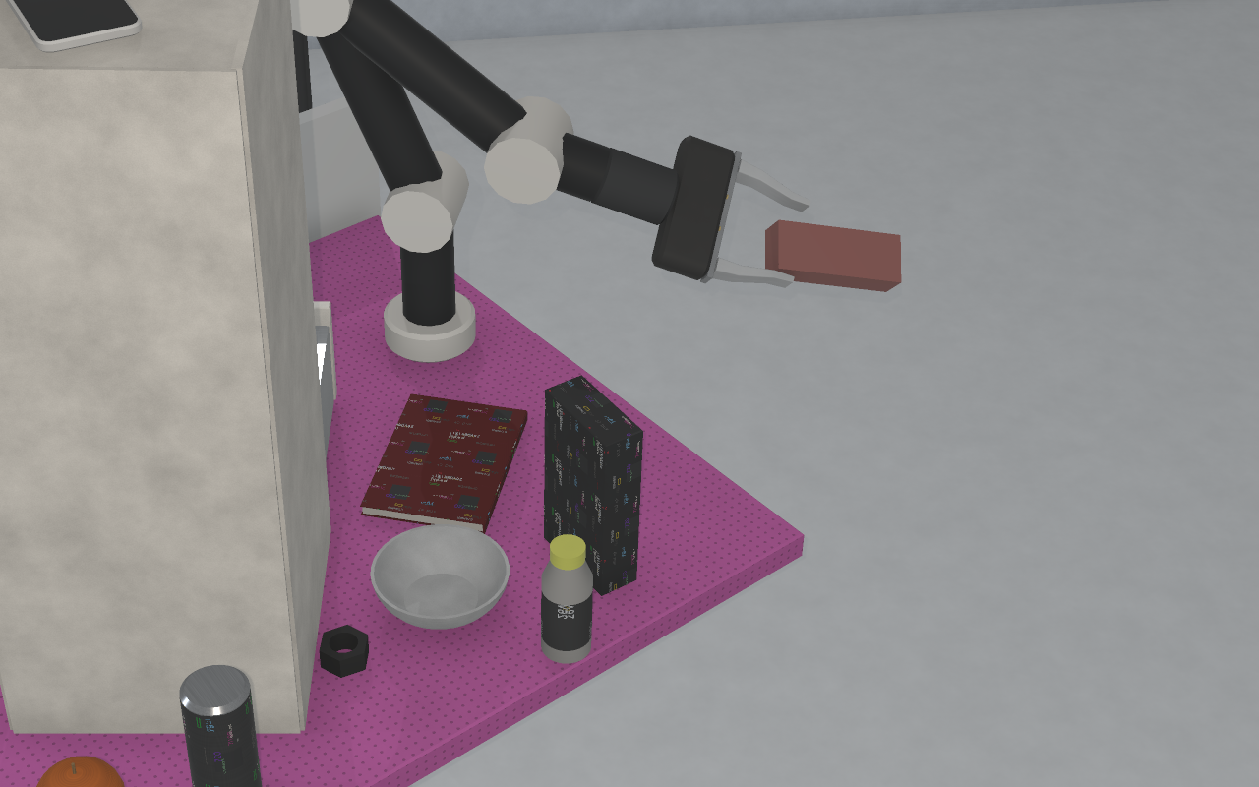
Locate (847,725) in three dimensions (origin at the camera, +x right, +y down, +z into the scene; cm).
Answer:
(31.7, 48.3, 302.0)

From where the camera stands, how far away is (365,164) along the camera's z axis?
2298 mm

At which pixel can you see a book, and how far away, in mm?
[445, 463], 1974 mm

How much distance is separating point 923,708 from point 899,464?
56.1cm

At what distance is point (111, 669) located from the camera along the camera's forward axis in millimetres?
1662

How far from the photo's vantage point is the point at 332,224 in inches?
90.94

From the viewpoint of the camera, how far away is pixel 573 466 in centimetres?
181.0

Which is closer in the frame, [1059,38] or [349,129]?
[349,129]

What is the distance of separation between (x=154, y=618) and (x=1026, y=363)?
2377 mm

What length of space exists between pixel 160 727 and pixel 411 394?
47.6 cm

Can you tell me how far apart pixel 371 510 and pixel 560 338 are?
72.26 inches

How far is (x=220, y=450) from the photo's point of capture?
1.526m

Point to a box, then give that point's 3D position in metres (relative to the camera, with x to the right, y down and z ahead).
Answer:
(593, 479), at (-0.031, 0.074, 1.786)

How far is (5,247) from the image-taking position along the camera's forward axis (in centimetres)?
141.2

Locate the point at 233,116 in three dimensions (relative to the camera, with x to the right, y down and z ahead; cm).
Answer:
(-25.9, -18.1, 135.4)

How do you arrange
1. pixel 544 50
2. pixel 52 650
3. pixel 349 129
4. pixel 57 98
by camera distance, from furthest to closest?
pixel 544 50 → pixel 349 129 → pixel 52 650 → pixel 57 98

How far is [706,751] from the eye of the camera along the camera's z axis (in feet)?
9.751

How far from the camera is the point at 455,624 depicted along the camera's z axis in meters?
1.782

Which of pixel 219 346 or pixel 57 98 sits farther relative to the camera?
pixel 219 346
